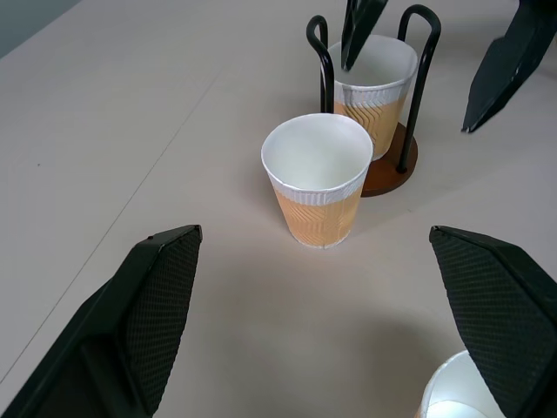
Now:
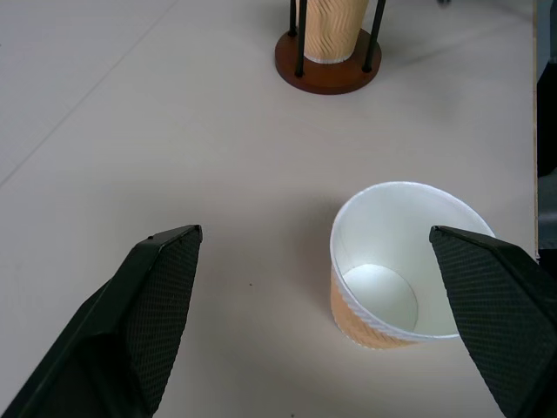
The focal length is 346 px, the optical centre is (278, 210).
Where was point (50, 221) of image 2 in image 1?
hidden
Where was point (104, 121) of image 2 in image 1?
[154, 225]
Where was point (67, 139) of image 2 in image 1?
[122, 247]
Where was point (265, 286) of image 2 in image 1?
[330, 385]
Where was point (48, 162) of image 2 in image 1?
[106, 271]
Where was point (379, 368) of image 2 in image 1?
out of view
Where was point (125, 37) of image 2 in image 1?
[166, 143]
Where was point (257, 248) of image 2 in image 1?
[316, 343]
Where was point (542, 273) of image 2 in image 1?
on the gripper
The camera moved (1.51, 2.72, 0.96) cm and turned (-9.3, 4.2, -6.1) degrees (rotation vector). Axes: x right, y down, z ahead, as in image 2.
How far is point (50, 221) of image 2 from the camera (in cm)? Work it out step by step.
Same point in image 1: hidden, so can't triangulate
Estimated depth ≈ 24.8 cm
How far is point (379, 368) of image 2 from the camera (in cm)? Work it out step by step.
Same point in image 1: out of view, so can't triangulate
Estimated depth ≈ 19.9 cm
